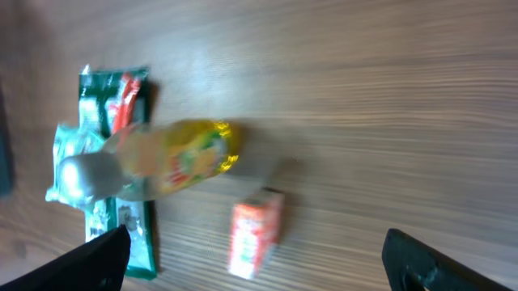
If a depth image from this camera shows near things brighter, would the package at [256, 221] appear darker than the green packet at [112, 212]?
no
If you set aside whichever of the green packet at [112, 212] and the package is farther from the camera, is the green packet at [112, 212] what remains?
no
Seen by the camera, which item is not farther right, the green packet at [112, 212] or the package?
the green packet
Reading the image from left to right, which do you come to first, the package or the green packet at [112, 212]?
the green packet
